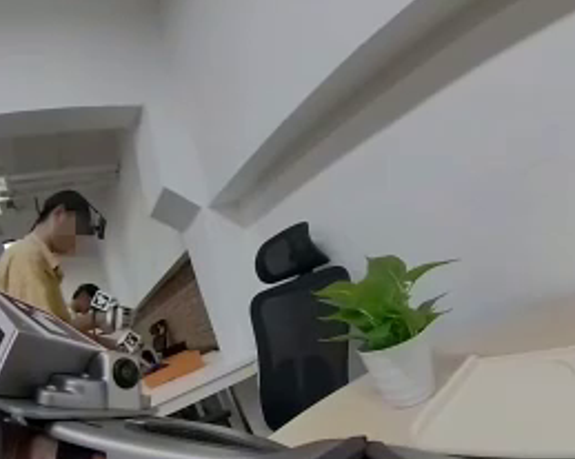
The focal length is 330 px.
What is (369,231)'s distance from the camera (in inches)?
42.39

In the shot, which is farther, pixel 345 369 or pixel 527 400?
pixel 345 369

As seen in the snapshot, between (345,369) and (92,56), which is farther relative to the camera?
(92,56)

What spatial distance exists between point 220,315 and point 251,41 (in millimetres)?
1294

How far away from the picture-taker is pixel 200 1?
1528 millimetres

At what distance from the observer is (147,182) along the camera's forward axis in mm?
1874

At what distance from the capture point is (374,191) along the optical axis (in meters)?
1.04

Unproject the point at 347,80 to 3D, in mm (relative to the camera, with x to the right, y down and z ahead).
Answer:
(165, -449, 962)

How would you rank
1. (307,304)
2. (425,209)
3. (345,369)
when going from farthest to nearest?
(307,304) → (345,369) → (425,209)

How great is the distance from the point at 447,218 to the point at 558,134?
35.8cm

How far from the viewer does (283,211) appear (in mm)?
1451

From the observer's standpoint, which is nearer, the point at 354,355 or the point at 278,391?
the point at 354,355

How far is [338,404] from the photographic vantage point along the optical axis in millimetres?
540

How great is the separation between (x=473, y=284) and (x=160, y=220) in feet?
5.62

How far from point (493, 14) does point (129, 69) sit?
1.84 m

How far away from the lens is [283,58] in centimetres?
108.0

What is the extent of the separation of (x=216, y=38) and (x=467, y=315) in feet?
4.91

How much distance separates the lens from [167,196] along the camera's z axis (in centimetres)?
171.1

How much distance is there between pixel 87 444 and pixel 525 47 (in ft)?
3.08

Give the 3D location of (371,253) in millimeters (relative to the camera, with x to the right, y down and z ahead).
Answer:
(277, 80, 1080)

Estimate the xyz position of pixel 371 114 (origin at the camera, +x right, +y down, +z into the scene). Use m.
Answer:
(0.251, -0.364, 1.002)

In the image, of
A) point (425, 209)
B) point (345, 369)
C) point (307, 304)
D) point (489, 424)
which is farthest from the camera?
point (307, 304)

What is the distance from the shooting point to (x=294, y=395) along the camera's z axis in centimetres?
113.1
